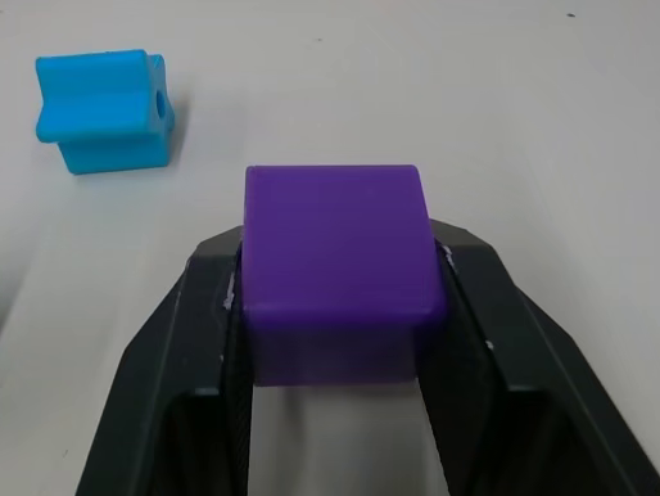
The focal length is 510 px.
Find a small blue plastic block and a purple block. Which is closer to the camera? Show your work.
Small blue plastic block: pixel (107, 113), depth ~ 12.9 cm
Purple block: pixel (344, 296), depth ~ 6.9 cm
Compare the depths: 6.9 < 12.9
Answer: purple block
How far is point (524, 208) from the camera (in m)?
0.115
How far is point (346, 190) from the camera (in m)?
0.080
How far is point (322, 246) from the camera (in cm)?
7.4
